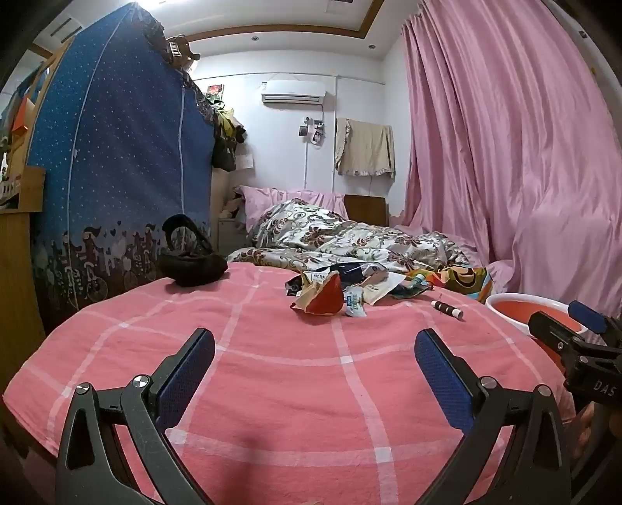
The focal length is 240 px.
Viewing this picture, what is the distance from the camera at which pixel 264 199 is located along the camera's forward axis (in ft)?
8.143

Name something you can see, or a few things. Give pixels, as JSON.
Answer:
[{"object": "orange bucket", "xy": [517, 307]}]

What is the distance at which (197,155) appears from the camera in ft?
4.799

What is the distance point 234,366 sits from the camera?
6.49 inches

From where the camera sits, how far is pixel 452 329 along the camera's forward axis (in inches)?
9.02

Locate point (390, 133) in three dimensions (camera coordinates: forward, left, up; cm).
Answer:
(262.1, -99.2, 165.1)

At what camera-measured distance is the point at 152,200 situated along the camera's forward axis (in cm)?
91.7

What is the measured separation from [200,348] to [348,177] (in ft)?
9.686

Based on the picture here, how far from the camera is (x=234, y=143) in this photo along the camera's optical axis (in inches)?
94.53

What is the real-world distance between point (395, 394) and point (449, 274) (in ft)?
2.820

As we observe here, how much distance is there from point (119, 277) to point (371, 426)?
0.987 meters

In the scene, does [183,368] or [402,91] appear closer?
[183,368]

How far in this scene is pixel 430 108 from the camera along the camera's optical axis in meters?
1.500

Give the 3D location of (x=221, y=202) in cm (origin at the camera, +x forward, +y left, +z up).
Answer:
(234.8, 96.3, 63.5)

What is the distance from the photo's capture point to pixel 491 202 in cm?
112.2

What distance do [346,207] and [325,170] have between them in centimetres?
52.9

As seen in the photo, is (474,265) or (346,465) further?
(474,265)
